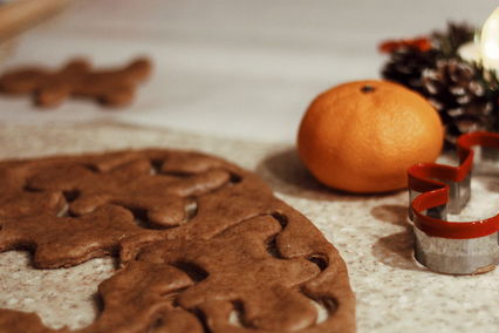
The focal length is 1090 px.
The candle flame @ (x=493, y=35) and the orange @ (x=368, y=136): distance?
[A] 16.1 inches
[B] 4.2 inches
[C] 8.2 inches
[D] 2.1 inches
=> [B] 4.2 inches
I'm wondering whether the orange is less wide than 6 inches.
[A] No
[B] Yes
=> [B] Yes
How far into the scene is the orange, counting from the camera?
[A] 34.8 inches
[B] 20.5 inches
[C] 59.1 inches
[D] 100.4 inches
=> [B] 20.5 inches
